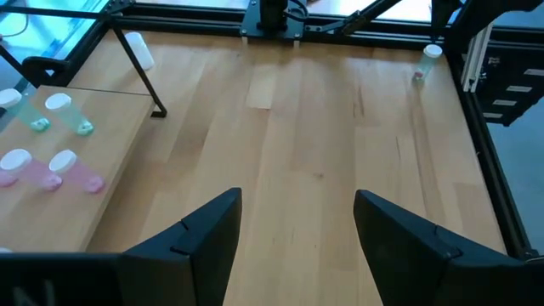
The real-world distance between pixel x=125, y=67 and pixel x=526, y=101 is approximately 85.3 cm.
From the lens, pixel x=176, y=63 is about 54.0 cm away.
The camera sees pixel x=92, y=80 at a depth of 51.3 cm.
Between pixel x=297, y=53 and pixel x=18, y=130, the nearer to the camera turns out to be pixel x=18, y=130.
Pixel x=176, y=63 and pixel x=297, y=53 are 24.3 cm apart.
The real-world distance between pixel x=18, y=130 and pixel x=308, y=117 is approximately 43.3 cm.
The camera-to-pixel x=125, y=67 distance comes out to 53.3 cm.
